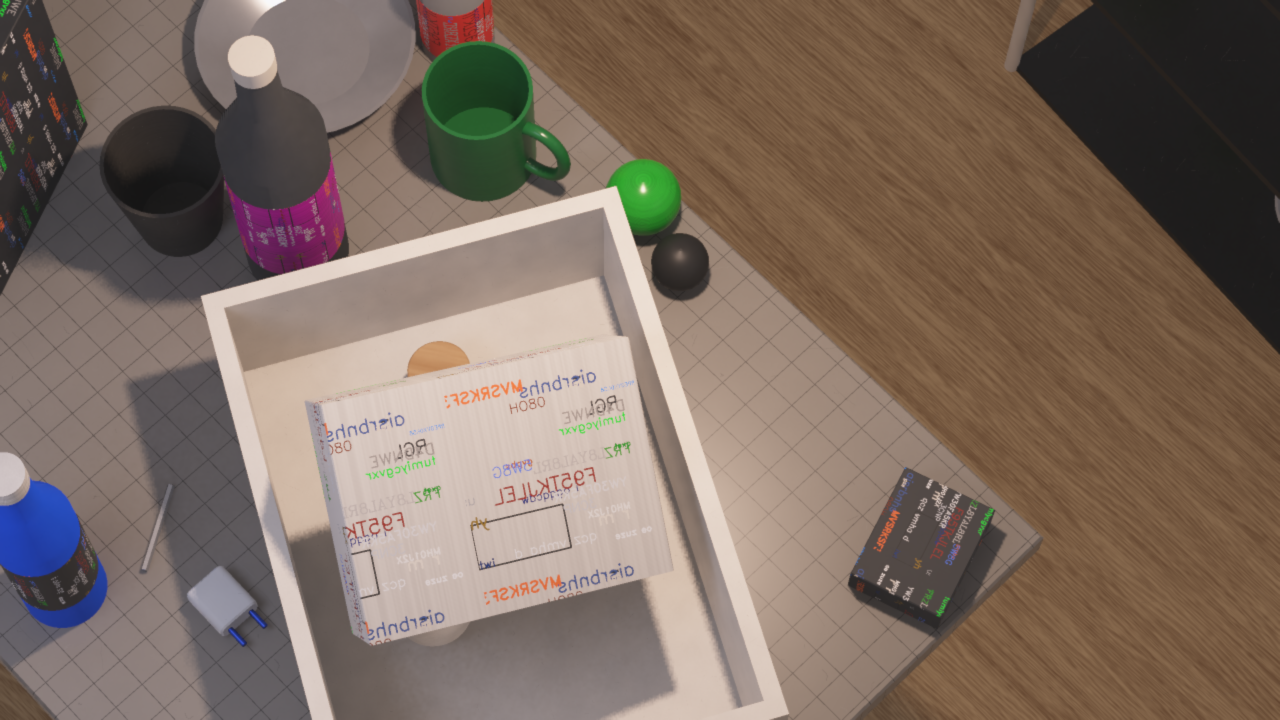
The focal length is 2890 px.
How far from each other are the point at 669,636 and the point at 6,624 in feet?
1.533

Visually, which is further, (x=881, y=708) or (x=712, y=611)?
(x=881, y=708)

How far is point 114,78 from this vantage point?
220.6cm

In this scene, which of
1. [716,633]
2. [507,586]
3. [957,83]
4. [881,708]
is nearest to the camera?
[507,586]

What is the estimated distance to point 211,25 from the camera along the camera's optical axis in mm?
2203

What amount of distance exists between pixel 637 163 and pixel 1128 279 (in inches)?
45.89

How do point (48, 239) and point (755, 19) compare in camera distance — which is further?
point (755, 19)

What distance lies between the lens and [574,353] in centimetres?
191.7

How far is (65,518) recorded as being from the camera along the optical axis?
191.3 cm

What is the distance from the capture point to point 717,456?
6.865ft

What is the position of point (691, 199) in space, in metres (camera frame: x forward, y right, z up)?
(3.193, 0.057, 0.177)

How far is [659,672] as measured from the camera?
79.80 inches

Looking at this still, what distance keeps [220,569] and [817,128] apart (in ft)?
4.430

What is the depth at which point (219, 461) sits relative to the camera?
2.088m

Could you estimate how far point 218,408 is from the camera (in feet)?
6.902

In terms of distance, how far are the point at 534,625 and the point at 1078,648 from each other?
1101mm

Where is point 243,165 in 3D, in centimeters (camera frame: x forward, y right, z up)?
(195.8, -26.8, 13.2)
